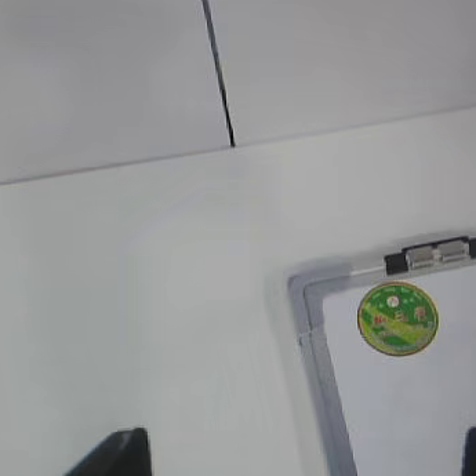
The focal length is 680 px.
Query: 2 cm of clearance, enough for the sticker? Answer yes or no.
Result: No
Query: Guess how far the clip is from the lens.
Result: 47 cm
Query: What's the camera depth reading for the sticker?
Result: 45 cm
